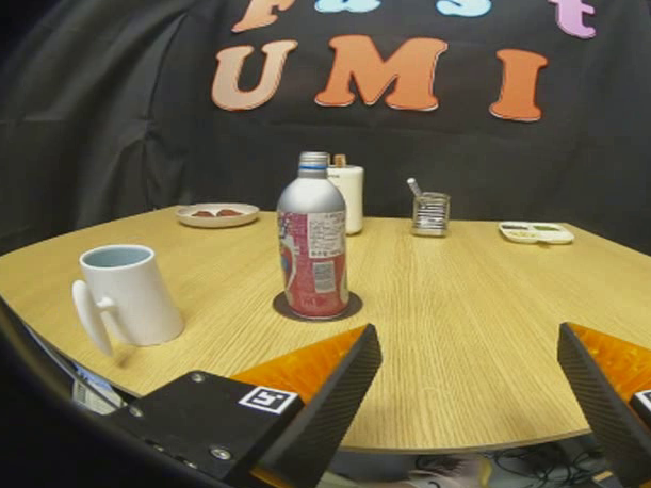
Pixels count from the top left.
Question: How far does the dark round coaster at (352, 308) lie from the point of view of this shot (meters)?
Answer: 0.386 metres.

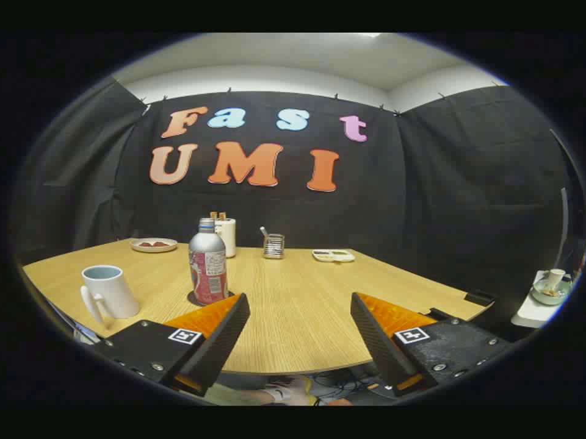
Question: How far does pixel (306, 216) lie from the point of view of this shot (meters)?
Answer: 0.990 metres.

